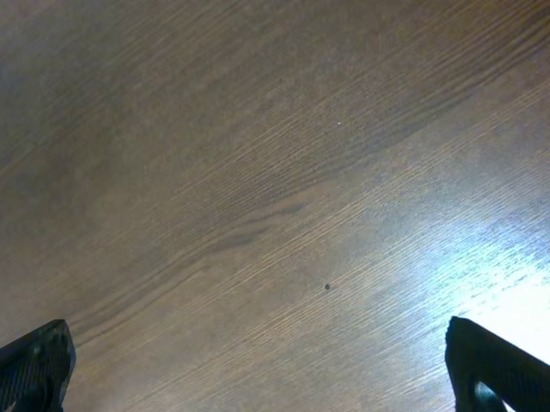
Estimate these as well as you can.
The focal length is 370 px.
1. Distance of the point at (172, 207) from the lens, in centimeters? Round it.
33 centimeters.
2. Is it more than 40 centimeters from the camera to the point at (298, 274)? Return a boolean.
False
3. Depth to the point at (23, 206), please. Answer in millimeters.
328 millimeters.
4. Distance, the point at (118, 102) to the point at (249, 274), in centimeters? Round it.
19 centimeters.
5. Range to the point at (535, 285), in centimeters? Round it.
33 centimeters.
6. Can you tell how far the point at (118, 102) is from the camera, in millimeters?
322 millimeters.
